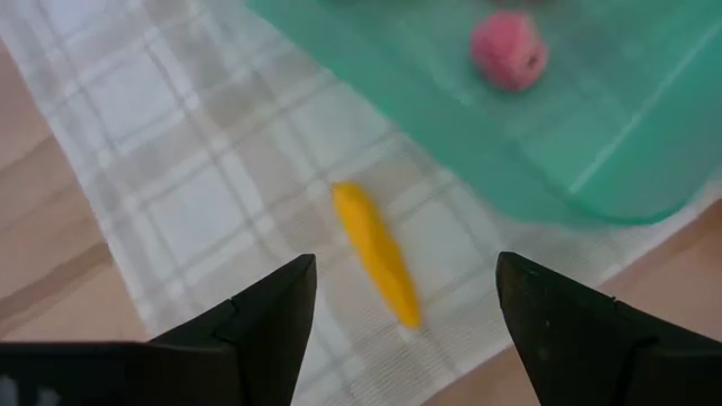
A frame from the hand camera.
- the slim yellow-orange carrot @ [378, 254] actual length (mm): 68
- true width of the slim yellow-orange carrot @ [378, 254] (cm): 1.7
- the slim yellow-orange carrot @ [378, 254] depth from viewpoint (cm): 14.8
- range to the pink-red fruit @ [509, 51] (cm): 14.6
